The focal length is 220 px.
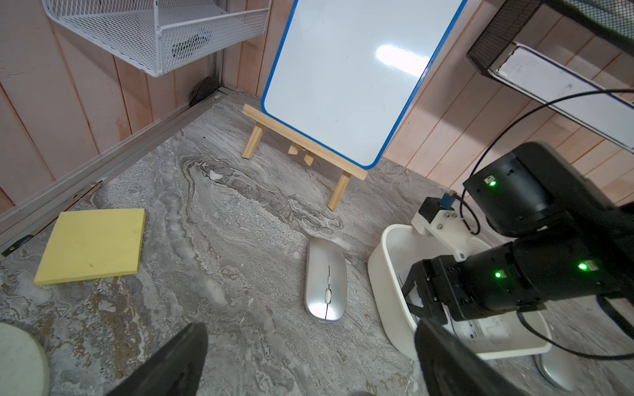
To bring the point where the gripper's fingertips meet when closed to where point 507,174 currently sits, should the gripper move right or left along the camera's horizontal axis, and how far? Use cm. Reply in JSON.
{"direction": "right", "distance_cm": 15.6}

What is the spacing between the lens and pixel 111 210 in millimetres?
256

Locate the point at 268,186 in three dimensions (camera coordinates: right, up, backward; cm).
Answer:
(-7.3, 2.6, -37.8)

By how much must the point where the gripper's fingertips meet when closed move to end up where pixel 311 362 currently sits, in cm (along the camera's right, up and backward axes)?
(0.0, -10.9, -14.3)

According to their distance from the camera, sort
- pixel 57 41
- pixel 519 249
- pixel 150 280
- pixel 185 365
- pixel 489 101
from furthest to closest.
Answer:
pixel 489 101 → pixel 57 41 → pixel 150 280 → pixel 519 249 → pixel 185 365

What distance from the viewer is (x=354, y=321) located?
28.2 centimetres

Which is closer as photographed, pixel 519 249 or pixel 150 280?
pixel 519 249

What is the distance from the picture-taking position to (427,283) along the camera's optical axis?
0.795 feet

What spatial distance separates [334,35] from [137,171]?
0.33 meters

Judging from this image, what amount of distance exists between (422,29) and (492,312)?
1.068ft

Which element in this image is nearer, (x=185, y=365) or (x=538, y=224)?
(x=185, y=365)

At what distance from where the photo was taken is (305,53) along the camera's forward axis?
1.068 ft

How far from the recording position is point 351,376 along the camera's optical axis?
0.24m

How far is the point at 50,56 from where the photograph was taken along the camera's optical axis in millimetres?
256

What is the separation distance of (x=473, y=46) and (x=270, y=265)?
1.703 feet

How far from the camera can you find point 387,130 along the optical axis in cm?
33.2

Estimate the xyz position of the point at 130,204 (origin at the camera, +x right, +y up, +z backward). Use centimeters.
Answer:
(-22.7, -0.2, -27.9)

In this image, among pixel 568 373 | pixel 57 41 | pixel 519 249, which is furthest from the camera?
pixel 568 373

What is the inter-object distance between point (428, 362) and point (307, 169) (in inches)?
14.84

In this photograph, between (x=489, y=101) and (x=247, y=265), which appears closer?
(x=247, y=265)

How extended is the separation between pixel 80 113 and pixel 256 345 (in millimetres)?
374

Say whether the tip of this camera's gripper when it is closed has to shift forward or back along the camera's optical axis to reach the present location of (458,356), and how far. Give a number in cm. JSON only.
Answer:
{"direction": "back", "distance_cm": 2.5}

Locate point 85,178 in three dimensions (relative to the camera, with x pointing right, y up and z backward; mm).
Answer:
(-299, 31, -293)

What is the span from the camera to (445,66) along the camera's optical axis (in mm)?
474

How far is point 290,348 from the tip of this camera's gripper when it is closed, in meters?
0.17

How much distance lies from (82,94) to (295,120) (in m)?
0.29

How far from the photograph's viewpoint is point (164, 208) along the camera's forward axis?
0.29 m
